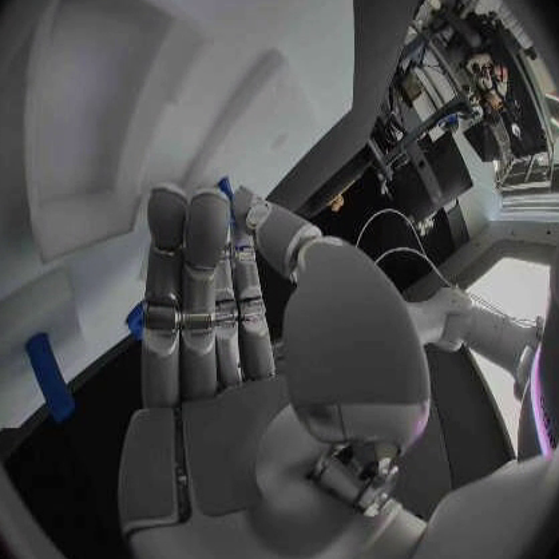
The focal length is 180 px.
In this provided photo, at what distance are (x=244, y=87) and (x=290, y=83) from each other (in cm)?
3.6

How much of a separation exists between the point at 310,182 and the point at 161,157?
1.336 ft

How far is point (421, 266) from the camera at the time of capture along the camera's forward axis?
252.5cm

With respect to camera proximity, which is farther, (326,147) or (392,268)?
(392,268)

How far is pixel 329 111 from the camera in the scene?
14.8 centimetres

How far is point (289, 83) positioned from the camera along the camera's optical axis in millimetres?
82

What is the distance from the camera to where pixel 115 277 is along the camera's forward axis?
10.1cm

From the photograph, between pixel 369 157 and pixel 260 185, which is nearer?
pixel 260 185

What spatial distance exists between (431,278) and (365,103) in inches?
135.46

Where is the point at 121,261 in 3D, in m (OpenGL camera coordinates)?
(-0.111, 0.009, -0.095)

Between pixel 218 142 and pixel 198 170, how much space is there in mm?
19

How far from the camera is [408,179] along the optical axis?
2.956 ft

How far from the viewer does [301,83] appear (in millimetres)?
88

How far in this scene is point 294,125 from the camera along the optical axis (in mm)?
128

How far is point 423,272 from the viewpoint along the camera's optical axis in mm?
2564

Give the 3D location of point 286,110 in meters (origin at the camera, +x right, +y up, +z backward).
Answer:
(0.006, 0.094, -0.103)

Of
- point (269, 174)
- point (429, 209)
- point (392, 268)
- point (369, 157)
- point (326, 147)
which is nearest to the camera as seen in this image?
point (269, 174)

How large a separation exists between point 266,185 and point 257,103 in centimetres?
12.6

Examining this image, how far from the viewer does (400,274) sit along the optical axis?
2.642 meters

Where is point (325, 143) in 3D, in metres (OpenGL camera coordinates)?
(0.071, 0.164, -0.236)

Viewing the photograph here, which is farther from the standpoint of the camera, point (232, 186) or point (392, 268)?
point (392, 268)

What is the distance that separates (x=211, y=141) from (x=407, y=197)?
1289 mm

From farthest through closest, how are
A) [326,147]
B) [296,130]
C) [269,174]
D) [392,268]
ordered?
[392,268], [326,147], [269,174], [296,130]
